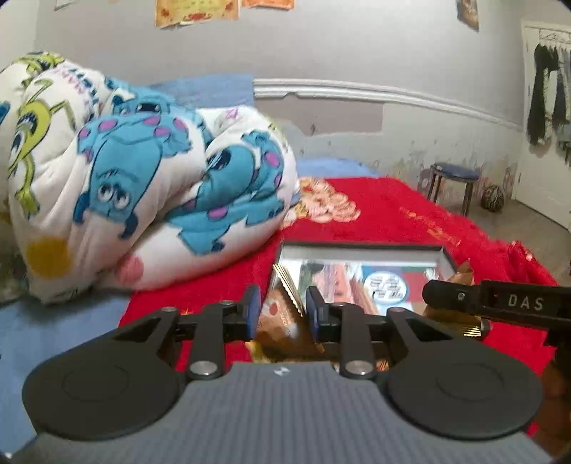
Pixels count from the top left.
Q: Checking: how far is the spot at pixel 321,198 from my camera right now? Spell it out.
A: seven hundred thirty-three millimetres
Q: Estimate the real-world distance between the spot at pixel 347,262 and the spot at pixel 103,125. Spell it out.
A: four hundred ninety-nine millimetres
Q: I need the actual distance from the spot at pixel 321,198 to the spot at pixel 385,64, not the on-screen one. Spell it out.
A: one thousand forty-six millimetres
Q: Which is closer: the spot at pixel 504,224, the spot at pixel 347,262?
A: the spot at pixel 347,262
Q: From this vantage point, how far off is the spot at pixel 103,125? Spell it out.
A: three hundred fifty-nine millimetres
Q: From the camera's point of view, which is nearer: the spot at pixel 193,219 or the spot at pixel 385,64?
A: the spot at pixel 193,219
